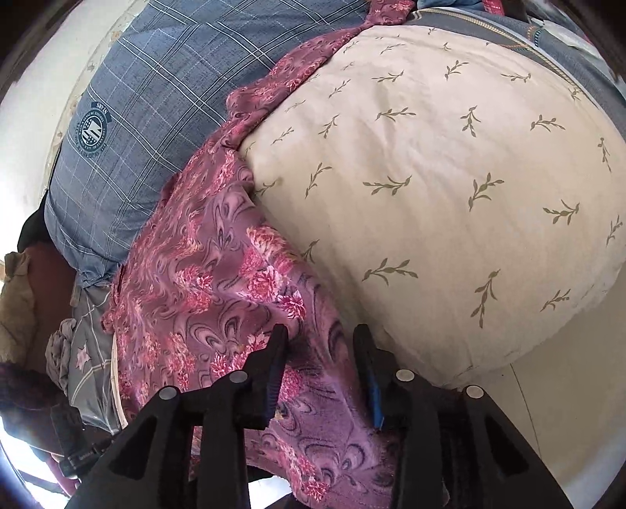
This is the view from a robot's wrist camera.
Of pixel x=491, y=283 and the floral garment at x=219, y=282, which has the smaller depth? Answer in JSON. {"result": "pixel x=491, y=283"}
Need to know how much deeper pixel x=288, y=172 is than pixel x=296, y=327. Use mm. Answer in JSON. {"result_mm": 49}
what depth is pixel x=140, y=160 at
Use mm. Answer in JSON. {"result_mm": 399}
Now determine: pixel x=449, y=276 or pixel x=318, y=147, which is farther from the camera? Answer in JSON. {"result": "pixel x=318, y=147"}
